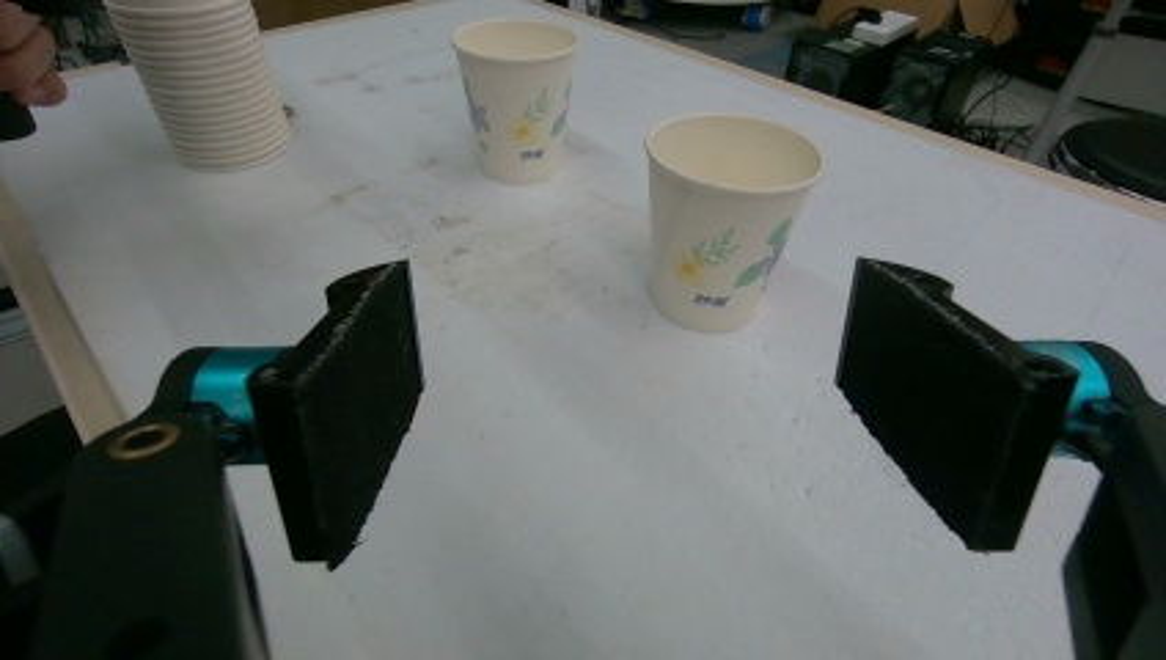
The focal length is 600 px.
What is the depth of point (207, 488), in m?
0.058
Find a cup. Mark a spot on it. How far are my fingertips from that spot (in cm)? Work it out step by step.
Where the fingertips would meet: pixel (630, 364), depth ≈ 11.2 cm
Cup: pixel (735, 166), depth ≈ 27.5 cm
Forward = object depth − fingertip depth = 27.5 − 11.2 = 16.3 cm
Right of the fingertips ≈ 6.1 cm
Down from the fingertips ≈ -8.1 cm
Distance = √(forward² + right² + down²) = √(16.3² + 6.1² + (-8.1)²) = 19.2 cm
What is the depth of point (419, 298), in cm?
29.3
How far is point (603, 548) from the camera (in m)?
0.201
